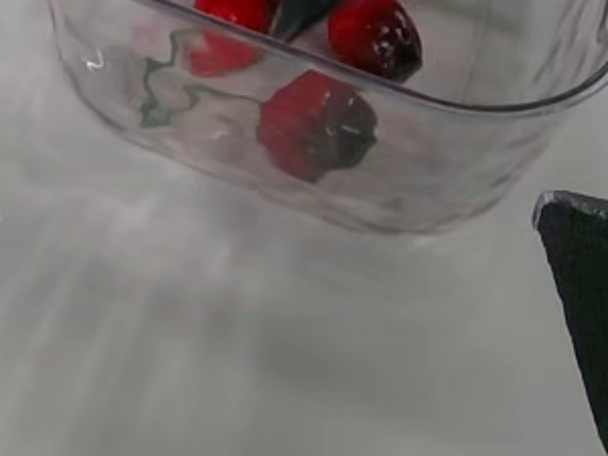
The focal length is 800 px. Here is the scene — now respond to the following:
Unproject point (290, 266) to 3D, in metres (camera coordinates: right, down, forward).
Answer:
(-0.004, 0.010, 0.223)

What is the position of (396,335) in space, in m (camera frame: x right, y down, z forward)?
(0.024, 0.028, 0.218)

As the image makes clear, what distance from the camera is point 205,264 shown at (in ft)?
0.718

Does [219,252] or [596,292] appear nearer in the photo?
[596,292]

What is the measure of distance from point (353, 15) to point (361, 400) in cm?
11.6

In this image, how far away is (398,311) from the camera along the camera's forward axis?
0.727ft

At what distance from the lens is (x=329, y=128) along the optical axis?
0.769ft

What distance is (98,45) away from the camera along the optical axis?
0.803ft

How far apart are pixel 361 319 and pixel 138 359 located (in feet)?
0.194

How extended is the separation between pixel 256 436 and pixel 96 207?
7.6 cm

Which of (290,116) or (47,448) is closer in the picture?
(47,448)

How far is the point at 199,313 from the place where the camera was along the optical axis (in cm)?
21.2

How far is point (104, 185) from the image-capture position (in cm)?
22.5

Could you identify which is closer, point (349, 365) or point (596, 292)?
point (596, 292)

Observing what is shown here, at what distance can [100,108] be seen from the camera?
0.774ft

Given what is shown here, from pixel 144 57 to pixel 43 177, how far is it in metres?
0.048

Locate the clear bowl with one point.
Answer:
[515,108]

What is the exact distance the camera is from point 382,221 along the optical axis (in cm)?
23.4
